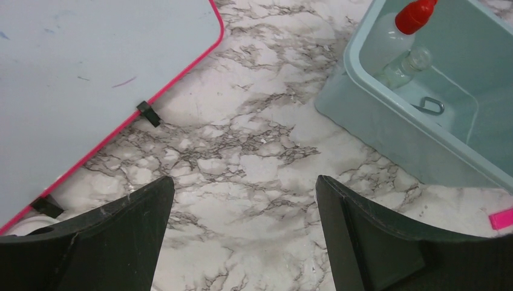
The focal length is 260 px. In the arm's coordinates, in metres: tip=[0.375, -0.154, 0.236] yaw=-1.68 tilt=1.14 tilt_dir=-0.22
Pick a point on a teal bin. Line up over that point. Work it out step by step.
Teal bin: pixel (451, 147)
Spot straight below the gripper: (214, 202)
Gap right in the image ≈ 0.246 m
Gap up in the image ≈ 0.055 m
Image right, in the arm's axes = (cos(yaw), sin(yaw)) = (cos(-1.68), sin(-1.68)) = (-0.109, -0.994)
Image up, in the arm's axes = (-sin(yaw), cos(yaw)) = (0.994, -0.109)
Move = gap right * image right + gap up * image up = 0.246 * (-0.109, -0.994) + 0.055 * (0.994, -0.109) = (0.028, -0.251) m
Target = tip + move = (0.375, -0.154) + (0.028, -0.251) = (0.403, -0.405) m
Length of the move = sqrt(0.028^2 + (-0.251)^2) = 0.253 m
Lined up before moving (within 0.02 m)? 0.253 >= 0.02, so no
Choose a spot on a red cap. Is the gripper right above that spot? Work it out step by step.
Red cap: pixel (412, 18)
Spot straight below the gripper: (214, 202)
Gap right in the image ≈ 0.223 m
Gap up in the image ≈ 0.220 m
Image right, in the arm's axes = (cos(yaw), sin(yaw)) = (cos(-1.68), sin(-1.68)) = (-0.109, -0.994)
Image up, in the arm's axes = (-sin(yaw), cos(yaw)) = (0.994, -0.109)
Move = gap right * image right + gap up * image up = 0.223 * (-0.109, -0.994) + 0.220 * (0.994, -0.109) = (0.194, -0.246) m
Target = tip + move = (0.375, -0.154) + (0.194, -0.246) = (0.569, -0.400) m
Length of the move = sqrt(0.194^2 + (-0.246)^2) = 0.313 m
Lined up (within 0.02 m)? 0.313 >= 0.02, so no
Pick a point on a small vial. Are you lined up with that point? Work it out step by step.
Small vial: pixel (398, 73)
Spot straight below the gripper: (214, 202)
Gap right in the image ≈ 0.267 m
Gap up in the image ≈ 0.194 m
Image right, in the arm's axes = (cos(yaw), sin(yaw)) = (cos(-1.68), sin(-1.68)) = (-0.109, -0.994)
Image up, in the arm's axes = (-sin(yaw), cos(yaw)) = (0.994, -0.109)
Move = gap right * image right + gap up * image up = 0.267 * (-0.109, -0.994) + 0.194 * (0.994, -0.109) = (0.164, -0.287) m
Target = tip + move = (0.375, -0.154) + (0.164, -0.287) = (0.539, -0.441) m
Length of the move = sqrt(0.164^2 + (-0.287)^2) = 0.331 m
Lined up (within 0.02 m)? 0.331 >= 0.02, so no
